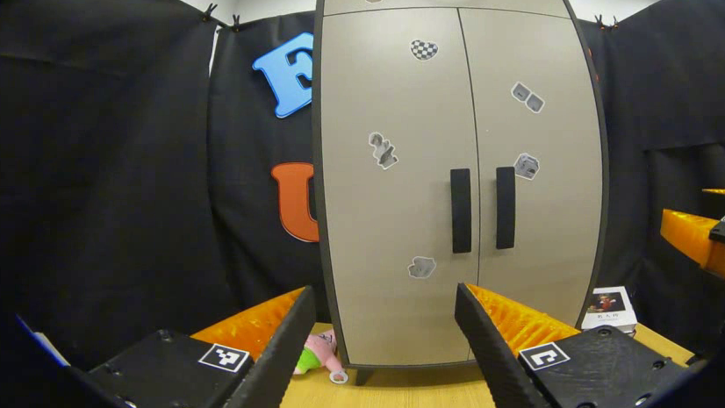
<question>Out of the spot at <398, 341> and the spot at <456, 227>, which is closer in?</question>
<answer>spot at <456, 227></answer>
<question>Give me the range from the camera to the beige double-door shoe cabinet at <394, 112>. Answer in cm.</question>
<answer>41.3</answer>
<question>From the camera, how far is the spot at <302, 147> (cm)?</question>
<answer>92.5</answer>
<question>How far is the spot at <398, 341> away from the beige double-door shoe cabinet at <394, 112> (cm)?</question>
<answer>48.8</answer>
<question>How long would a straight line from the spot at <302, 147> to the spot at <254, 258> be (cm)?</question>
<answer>48.6</answer>
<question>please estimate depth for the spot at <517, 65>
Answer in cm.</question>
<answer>37.2</answer>
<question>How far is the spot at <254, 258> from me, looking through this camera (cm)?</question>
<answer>96.9</answer>
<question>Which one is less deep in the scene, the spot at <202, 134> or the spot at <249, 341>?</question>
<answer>spot at <249, 341></answer>
